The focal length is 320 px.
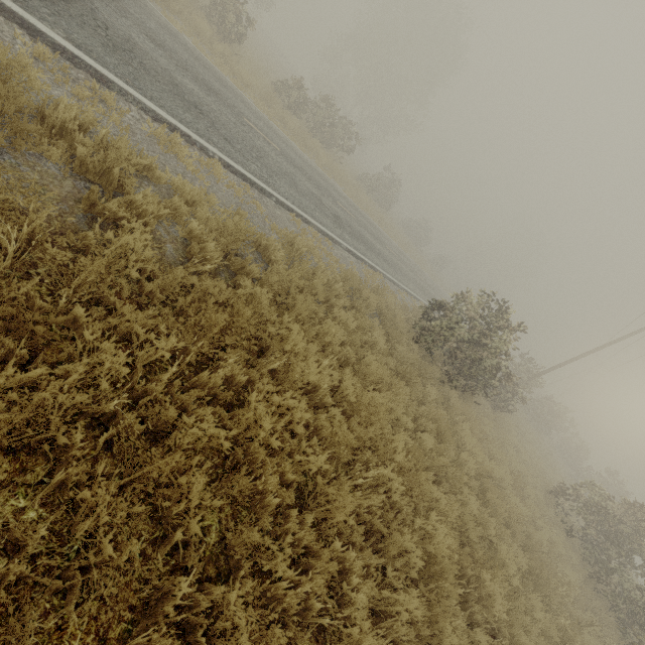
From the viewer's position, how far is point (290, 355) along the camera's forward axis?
486 cm

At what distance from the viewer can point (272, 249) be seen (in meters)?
6.57

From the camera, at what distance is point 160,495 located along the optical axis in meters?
2.62

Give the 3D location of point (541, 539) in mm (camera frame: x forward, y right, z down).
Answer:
(10055, 6834, 6771)

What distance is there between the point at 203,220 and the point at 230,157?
3352 millimetres

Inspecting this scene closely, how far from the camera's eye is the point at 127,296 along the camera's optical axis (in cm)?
372

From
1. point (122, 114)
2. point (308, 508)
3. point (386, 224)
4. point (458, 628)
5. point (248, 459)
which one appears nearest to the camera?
point (248, 459)

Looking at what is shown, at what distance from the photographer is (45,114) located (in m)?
3.76

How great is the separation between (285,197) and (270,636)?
9.41 m

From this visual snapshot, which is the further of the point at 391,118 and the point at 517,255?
the point at 517,255

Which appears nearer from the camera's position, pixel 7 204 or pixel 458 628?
pixel 7 204

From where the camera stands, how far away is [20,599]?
6.32 ft

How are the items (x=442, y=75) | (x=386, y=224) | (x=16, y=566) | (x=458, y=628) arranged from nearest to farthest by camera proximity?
(x=16, y=566) < (x=458, y=628) < (x=386, y=224) < (x=442, y=75)

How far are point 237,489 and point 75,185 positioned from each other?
3.89 m

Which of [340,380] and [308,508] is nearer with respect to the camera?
[308,508]

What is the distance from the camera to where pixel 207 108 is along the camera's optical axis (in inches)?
325

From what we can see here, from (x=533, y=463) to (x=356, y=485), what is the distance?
16.8m

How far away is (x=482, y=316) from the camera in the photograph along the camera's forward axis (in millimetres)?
12000

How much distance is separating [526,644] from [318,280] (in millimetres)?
7441

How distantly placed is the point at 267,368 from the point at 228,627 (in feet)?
8.92

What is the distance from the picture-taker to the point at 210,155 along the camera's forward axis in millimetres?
7180

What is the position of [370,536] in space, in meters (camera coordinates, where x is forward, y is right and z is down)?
(4.37, 0.65, 2.90)
